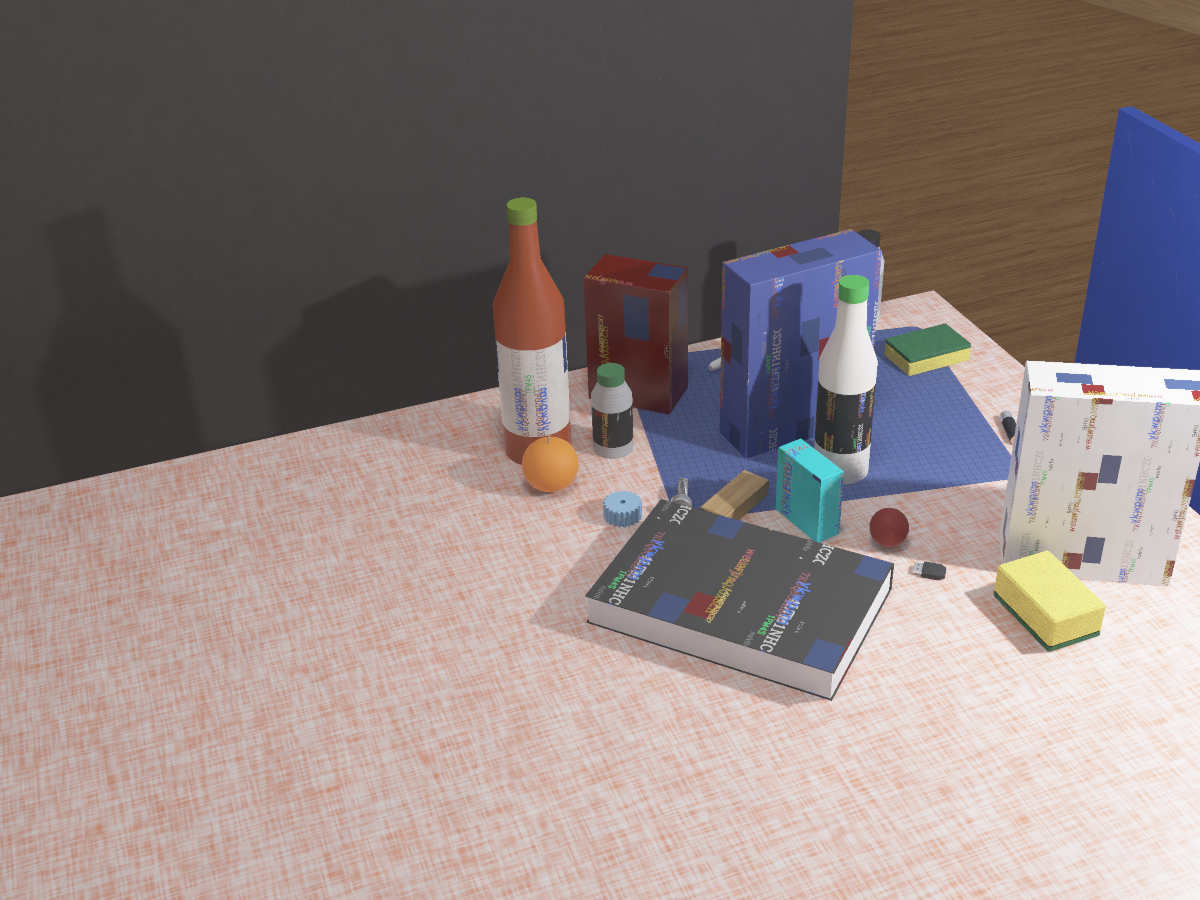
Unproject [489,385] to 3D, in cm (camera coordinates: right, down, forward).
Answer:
(-15.8, -9.2, 212.1)

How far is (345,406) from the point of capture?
205.6 cm

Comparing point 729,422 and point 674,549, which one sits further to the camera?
point 729,422

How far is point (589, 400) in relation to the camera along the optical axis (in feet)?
5.755

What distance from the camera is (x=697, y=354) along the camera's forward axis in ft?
6.009

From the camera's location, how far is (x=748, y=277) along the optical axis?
5.032 feet

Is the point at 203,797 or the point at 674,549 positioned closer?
the point at 203,797

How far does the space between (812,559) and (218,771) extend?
587 mm

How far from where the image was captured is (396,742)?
51.47 inches

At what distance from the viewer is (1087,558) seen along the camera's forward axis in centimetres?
144.2

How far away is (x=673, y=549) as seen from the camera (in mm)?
1463

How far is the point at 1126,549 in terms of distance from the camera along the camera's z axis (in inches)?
56.23

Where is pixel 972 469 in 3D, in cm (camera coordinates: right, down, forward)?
(40.6, 2.1, 161.4)

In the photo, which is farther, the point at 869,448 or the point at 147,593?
the point at 869,448

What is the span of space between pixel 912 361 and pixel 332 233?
753mm

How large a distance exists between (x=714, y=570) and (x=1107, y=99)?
367.1 cm

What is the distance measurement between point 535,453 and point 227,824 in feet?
1.705
